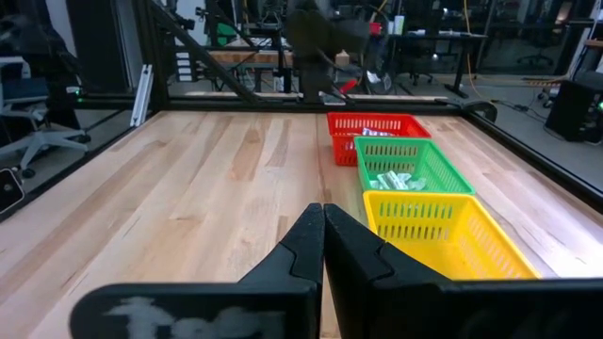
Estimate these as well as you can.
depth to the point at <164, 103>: 0.74 meters
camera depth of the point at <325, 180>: 0.45 meters
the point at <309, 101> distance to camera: 0.74 meters
